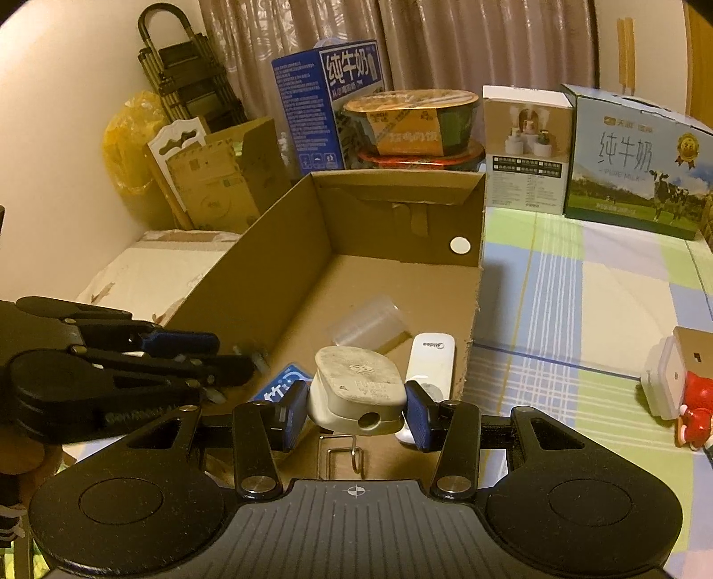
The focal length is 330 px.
[request] How far is the grubby white charger plug near 359,385 from me, looking through this camera (cm)?
[reply] Roughly 12.8 centimeters
[request] depth of the surface at 285,77
Use cm.
[reply] Roughly 42.9 centimeters
[request] Tell me the distance between the camera and the surface at 408,454. Use cm.
[reply] Roughly 25.6 centimeters
[request] Say whether the surface at 456,266 sits closer to the lens than the surface at 246,106 does. Reply YES or NO.
[reply] YES
[request] Which is further into the scene, the surface at 286,174 or the surface at 359,85?
[reply] The surface at 286,174
[request] For this image, determine the depth of the surface at 352,156. Use cm.
[reply] Roughly 52.6 centimeters
